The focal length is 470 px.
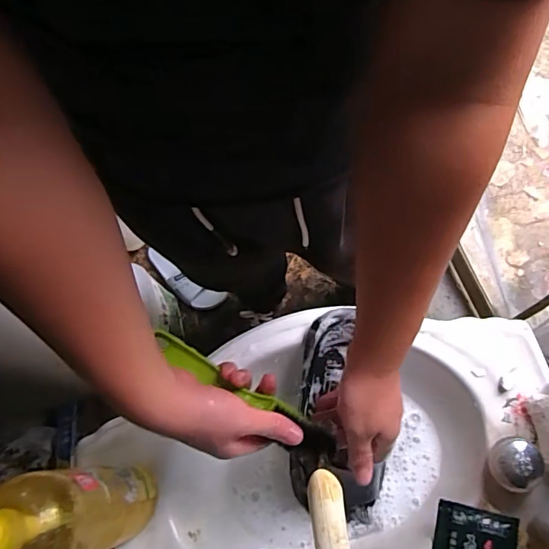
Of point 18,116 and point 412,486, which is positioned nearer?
point 18,116

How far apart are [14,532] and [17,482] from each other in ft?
0.20

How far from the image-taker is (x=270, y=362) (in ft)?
2.04

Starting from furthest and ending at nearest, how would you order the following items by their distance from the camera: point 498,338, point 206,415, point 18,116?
1. point 498,338
2. point 206,415
3. point 18,116

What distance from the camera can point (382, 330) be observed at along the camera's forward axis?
0.38m

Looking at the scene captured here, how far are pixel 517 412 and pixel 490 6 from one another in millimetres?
478

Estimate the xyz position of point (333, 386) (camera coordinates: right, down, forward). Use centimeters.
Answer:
(7.9, 14.4, 60.2)

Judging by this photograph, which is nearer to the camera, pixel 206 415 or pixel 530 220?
pixel 206 415

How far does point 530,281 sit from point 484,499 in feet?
3.22

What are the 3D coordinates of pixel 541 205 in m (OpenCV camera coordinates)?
(0.892, -0.232, 1.451)

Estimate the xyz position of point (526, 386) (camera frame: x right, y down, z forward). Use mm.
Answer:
(316, 141, 551)

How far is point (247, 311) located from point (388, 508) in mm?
745

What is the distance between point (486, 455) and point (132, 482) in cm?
39.6

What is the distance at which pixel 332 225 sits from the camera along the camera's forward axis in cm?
53.0

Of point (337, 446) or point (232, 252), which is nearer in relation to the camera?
point (337, 446)

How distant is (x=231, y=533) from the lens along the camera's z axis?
617 millimetres

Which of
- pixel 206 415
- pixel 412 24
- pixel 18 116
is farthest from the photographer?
pixel 206 415

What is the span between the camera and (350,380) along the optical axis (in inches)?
17.15

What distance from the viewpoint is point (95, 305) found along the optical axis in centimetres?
35.6

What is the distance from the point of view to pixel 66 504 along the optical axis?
1.329 feet

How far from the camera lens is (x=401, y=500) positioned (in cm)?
60.1

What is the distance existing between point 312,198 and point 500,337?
12.71 inches

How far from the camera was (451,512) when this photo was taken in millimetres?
515
